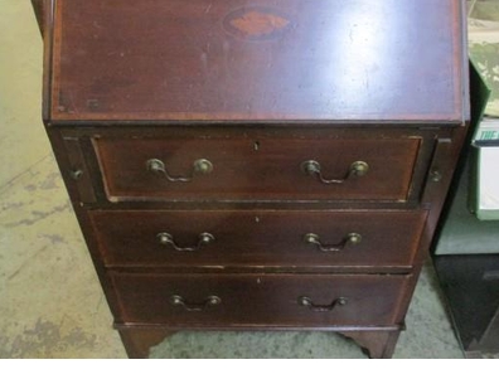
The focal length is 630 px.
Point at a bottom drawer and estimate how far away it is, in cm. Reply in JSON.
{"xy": [260, 300], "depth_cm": 149.6}
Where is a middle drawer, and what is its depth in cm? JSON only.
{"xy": [257, 238], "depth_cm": 134.4}
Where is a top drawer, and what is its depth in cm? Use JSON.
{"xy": [263, 166], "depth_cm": 121.7}
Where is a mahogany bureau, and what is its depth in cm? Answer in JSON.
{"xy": [256, 113], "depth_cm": 114.0}
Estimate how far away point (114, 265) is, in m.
1.401
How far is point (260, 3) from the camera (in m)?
1.161
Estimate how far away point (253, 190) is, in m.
1.256
